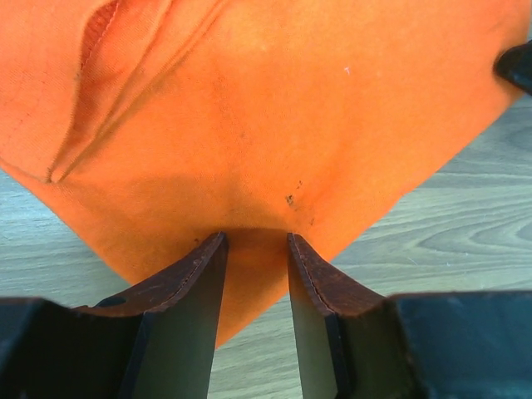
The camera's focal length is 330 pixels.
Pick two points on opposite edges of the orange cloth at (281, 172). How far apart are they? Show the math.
True size ~ 19.8 cm
Opposite edges: (7, 172), (434, 172)
Size in the image = 434 - 7 = 427 px
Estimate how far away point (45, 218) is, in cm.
12.5
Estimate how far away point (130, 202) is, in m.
0.128
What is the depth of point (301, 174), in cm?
15.1
